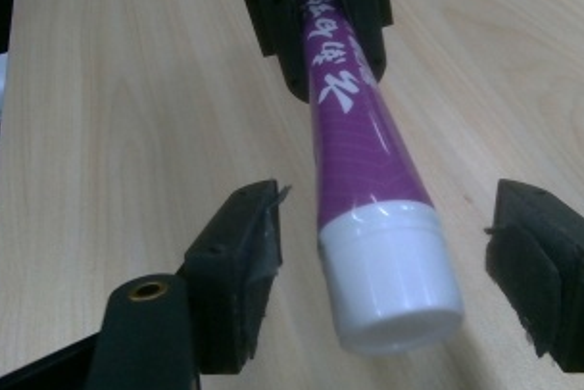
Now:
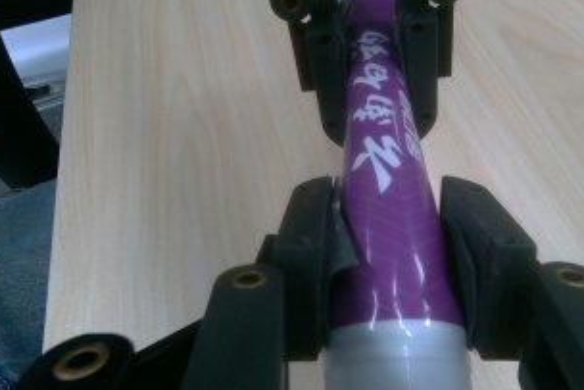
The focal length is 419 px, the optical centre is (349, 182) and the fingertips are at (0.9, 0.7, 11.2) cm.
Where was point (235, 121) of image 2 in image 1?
[177, 121]
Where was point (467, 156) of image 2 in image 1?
[413, 133]
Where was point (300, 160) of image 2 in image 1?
[244, 153]
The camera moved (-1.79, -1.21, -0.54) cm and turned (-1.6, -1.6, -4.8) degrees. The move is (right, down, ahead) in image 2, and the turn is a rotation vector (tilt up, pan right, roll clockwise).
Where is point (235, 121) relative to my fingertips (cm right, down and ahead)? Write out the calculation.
Match in image 1: (177, 121)
Lens distortion: small
With the camera's turn undone = (177, 121) rotated by (1.6, 1.6, 4.8) degrees = (196, 96)
Disparity in x = 196 - 235 = -39 px
Pixels from centre = 196 - 349 = -153 px
Depth = (focal length × move right - pixels from centre × move ahead) / disparity = (419 × (-1.79) - (-153) × (-0.54)) / (-39) = (-750.01 - 82.62) / (-39) = -832.63 / (-39) = 21.3 cm
Right of the camera = (x - centre x) × depth / focal length = (235 - 349) × 21.3 / 419 = -5.8 cm
Down from the camera = (y - centre y) × depth / focal length = (121 - 182) × 21.3 / 419 = -3.1 cm
Offset = (right, down, depth) - fingertips = (-5.8, -3.1, 21.3) - (0.9, 0.7, 11.2) = (-6.7, -3.8, 10.1) cm
Is that point where the fingertips would close? no
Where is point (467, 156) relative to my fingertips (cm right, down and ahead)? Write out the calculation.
Match in image 1: (413, 133)
Lens distortion: small
With the camera's turn undone = (413, 133) rotated by (1.6, 1.6, 4.8) degrees = (430, 127)
Disparity in x = 430 - 467 = -37 px
Pixels from centre = 430 - 349 = 81 px
Depth = (focal length × move right - pixels from centre × move ahead) / disparity = (419 × (-1.79) - 81 × (-0.54)) / (-37) = (-750.01 - (-43.74)) / (-37) = -706.27 / (-37) = 19.1 cm
Right of the camera = (x - centre x) × depth / focal length = (467 - 349) × 19.1 / 419 = 5.4 cm
Down from the camera = (y - centre y) × depth / focal length = (156 - 182) × 19.1 / 419 = -1.2 cm
Offset = (right, down, depth) - fingertips = (5.4, -1.2, 19.1) - (0.9, 0.7, 11.2) = (4.5, -1.9, 7.9) cm
Is that point where the fingertips would close? no
